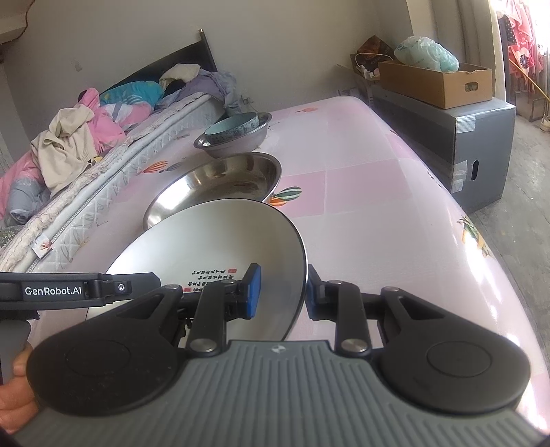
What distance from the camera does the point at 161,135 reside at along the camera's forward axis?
1093mm

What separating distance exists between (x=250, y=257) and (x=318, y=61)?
1.937 m

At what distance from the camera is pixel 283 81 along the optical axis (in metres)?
1.828

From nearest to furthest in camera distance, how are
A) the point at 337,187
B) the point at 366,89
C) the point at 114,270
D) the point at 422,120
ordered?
the point at 114,270
the point at 337,187
the point at 422,120
the point at 366,89

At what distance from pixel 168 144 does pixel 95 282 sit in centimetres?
69.4

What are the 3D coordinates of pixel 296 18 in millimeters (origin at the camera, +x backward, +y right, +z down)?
(-1509, 139, -1403)

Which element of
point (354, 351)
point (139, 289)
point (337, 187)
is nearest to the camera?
point (354, 351)

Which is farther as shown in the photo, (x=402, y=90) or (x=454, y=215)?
(x=402, y=90)

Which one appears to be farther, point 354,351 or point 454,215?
point 454,215

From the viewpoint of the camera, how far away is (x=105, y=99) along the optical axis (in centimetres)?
152.2

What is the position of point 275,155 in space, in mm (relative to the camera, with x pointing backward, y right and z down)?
(-439, -4, -93)

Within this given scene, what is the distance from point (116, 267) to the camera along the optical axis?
179 millimetres

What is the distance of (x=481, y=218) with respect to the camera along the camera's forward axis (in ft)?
2.452

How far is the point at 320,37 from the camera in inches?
62.22

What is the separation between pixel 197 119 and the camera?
145.0cm

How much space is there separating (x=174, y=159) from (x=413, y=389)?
655 millimetres

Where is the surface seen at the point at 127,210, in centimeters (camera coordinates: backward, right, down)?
(-43.9, -29.2, 0.3)

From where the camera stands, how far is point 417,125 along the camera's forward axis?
30.91 inches

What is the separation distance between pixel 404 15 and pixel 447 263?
1.513 m

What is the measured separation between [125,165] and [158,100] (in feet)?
3.192

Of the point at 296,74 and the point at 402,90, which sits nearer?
the point at 402,90

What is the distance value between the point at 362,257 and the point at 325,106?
0.513 metres

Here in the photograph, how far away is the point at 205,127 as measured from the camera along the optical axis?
2.576ft
